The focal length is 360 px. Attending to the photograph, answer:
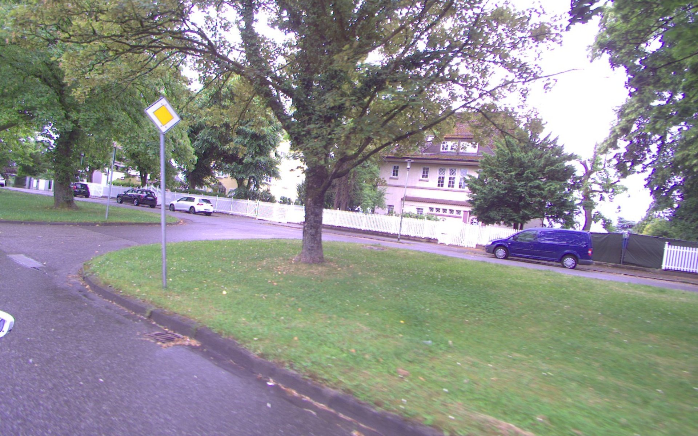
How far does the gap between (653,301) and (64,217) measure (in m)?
20.0

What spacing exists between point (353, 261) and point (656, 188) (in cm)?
2424

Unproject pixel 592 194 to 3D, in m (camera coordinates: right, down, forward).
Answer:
(25.34, -3.36, 37.68)

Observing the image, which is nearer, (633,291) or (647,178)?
(633,291)

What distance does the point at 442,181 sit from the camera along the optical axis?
3398 cm

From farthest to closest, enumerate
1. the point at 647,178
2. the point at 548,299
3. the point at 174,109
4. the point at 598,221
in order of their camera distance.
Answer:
the point at 598,221
the point at 647,178
the point at 548,299
the point at 174,109

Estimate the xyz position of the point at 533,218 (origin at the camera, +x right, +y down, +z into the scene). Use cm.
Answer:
(1215, -58, 2387)

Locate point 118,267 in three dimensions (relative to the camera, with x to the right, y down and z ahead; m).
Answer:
(-4.44, 0.73, 6.87)

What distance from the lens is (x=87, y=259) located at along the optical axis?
8.00 m

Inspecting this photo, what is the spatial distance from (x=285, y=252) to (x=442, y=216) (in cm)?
2310

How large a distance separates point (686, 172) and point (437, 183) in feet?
53.8

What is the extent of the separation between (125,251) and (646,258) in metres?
24.2

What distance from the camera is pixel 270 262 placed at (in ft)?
29.5

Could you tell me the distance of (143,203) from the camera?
3286cm

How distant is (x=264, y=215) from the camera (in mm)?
32853

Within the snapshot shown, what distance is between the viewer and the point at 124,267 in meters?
6.92

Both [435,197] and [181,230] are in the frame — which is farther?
[435,197]

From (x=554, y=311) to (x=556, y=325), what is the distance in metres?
0.94

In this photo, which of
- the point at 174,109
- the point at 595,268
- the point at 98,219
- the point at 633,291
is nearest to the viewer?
the point at 174,109

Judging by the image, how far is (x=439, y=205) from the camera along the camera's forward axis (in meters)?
31.8

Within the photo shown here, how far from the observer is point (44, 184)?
50.7 metres

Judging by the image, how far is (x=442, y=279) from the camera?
29.8 ft
